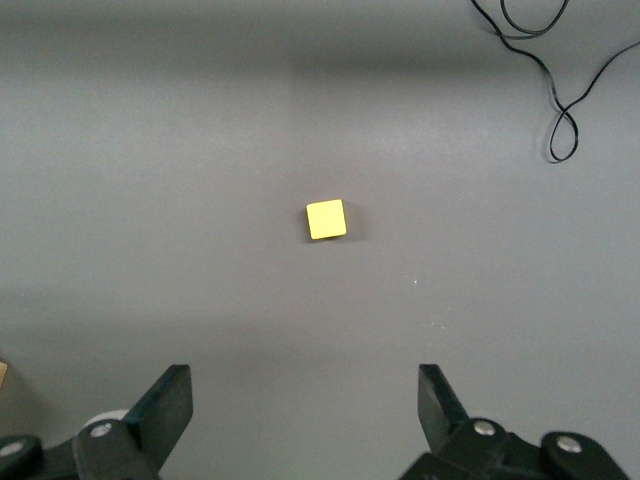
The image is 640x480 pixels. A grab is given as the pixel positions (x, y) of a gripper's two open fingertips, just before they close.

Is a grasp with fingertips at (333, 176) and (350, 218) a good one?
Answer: No

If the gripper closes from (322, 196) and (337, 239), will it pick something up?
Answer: Yes

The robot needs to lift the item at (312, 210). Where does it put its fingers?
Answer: [[304, 222], [350, 214]]

